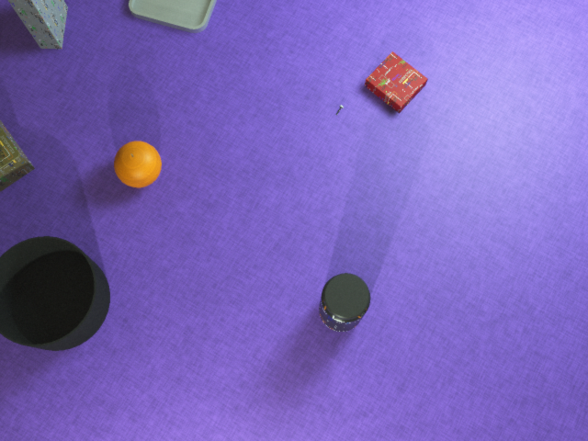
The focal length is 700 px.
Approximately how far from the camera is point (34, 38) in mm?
1256

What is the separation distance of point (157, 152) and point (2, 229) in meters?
0.296

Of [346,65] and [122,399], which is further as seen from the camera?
[346,65]

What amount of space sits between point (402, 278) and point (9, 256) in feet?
2.072

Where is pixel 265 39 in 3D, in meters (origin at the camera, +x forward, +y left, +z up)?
(1.296, 0.053, 0.334)

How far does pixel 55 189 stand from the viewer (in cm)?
121.6

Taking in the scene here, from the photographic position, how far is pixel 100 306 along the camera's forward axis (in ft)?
3.632

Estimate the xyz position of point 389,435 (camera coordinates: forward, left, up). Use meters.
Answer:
(1.103, -0.149, -0.338)

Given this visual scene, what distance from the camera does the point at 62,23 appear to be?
1.286 meters

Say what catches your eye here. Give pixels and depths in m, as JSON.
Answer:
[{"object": "box", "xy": [395, 82], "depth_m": 1.242}, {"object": "jar", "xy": [344, 301], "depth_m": 1.023}, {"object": "pot", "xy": [50, 294], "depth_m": 1.162}]

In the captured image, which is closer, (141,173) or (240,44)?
(141,173)

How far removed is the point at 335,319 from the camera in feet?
3.396

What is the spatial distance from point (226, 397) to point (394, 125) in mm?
548

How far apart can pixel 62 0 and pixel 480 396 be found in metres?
1.002

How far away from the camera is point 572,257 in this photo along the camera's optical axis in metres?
1.181

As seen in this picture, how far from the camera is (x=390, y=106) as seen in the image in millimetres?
1254

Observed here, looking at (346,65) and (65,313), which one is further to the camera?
(346,65)

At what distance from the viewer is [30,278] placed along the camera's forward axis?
1.169 m
